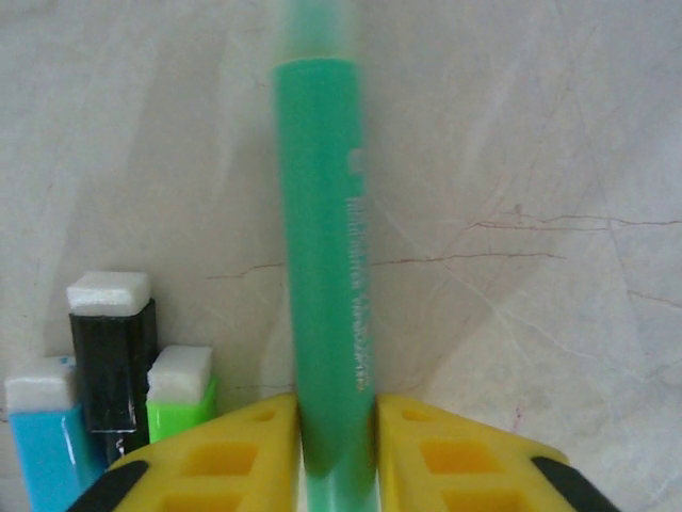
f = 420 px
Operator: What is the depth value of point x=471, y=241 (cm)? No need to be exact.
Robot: The camera is 9 centimetres from point x=471, y=241.
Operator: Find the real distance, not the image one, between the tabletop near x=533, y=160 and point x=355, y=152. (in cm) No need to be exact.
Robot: Roughly 4 centimetres.
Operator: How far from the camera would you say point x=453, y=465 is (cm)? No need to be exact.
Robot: Somewhere near 7 centimetres.
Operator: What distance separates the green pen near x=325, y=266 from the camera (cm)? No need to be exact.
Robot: The depth is 7 centimetres.
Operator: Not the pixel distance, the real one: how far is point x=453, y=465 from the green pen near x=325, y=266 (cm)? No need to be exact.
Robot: Best guess: 4 centimetres.
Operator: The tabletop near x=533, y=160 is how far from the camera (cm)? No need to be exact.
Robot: I'd estimate 8 centimetres.
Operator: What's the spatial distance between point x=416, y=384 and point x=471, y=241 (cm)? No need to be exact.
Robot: Best guess: 3 centimetres.
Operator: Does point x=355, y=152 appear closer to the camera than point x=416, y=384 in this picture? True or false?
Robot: true
